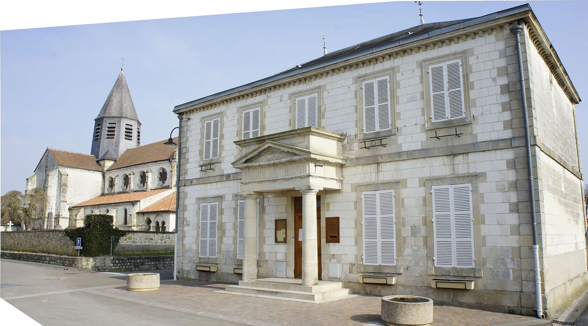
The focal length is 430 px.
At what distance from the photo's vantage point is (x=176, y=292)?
13000 millimetres

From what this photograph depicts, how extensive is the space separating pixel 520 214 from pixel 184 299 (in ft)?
28.5

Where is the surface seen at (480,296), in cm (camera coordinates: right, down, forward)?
(427, 306, 983)

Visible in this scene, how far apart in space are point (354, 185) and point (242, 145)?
3.85 m

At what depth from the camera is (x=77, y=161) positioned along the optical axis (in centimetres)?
5200

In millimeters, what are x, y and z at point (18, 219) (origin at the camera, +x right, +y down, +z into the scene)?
(-28823, 5954, 44906)

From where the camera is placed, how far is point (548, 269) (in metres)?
9.52

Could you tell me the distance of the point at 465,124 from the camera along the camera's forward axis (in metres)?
10.6

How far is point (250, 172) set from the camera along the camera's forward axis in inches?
519

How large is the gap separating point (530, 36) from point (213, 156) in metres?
11.1

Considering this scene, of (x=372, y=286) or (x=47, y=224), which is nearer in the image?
(x=372, y=286)

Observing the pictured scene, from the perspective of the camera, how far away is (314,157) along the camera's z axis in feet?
37.9

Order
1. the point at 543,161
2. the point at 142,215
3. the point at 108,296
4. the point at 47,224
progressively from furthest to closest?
the point at 47,224 > the point at 142,215 > the point at 108,296 > the point at 543,161

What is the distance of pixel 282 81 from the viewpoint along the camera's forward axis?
1456 centimetres

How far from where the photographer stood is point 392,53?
12.1 metres

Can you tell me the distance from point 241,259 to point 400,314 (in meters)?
7.87

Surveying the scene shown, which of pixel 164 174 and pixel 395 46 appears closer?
pixel 395 46

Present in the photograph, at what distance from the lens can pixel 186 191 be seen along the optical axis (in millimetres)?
17312

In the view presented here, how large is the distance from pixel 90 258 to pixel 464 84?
21.2 m

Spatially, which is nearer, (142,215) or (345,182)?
(345,182)

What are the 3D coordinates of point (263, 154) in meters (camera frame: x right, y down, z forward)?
(-0.91, -0.27, 12.81)

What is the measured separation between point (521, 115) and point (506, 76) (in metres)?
1.04

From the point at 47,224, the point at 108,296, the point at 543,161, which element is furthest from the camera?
the point at 47,224
